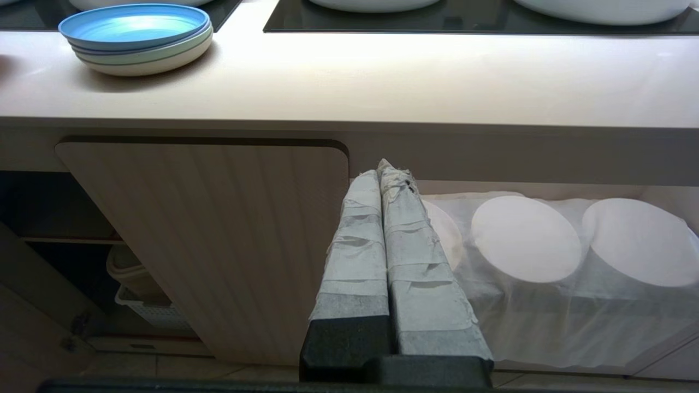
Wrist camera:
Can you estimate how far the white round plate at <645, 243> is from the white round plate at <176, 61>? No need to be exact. 38 inches
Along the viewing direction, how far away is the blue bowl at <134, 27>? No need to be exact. 22 inches
